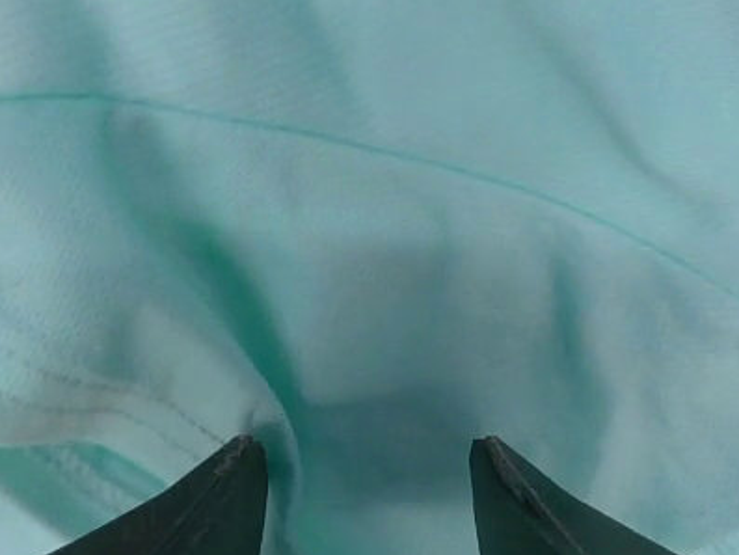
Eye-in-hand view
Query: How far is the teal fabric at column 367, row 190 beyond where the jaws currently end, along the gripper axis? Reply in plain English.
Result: Projected onto the approach axis, the distance from the fingertips to the teal fabric at column 367, row 190 comes to 0.026 m.
